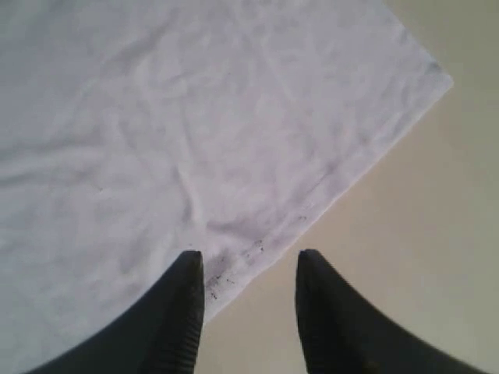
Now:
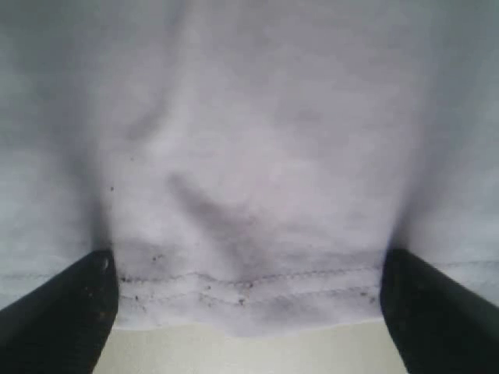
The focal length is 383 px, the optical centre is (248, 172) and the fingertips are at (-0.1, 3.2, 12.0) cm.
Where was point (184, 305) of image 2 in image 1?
[244, 270]
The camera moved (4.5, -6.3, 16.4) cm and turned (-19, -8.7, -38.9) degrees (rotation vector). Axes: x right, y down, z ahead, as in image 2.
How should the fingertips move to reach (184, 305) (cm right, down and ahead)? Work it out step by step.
Match in image 1: (244, 270)
Lens distortion: small
Corrected for the turn = (244, 270) rotated by (19, 8.7, 38.9) degrees = (280, 146)
Parallax in y = 146 − 305 = -159 px
Pixels from centre = 146 − 172 = -26 px
Depth = (focal length × move down − pixels from centre × move ahead) / parallax = (383 × (-6.3) − (-26) × 16.4) / (-159) = (-2412.9 − (-426.4)) / (-159) = -1986.5 / (-159) = 12.5 cm
Right of the camera = (x − centre x) × depth / focal length = (184 − 248) × 12.5 / 383 = -2.1 cm
Down from the camera = (y − centre y) × depth / focal length = (305 − 172) × 12.5 / 383 = 4.3 cm
From the fingertips = (right, down, depth) − fingertips = (-2.1, 4.3, 12.5) − (-0.1, 3.2, 12.0) = (-2.0, 1.1, 0.5) cm
If I closed now, would that point be between the fingertips? maybe
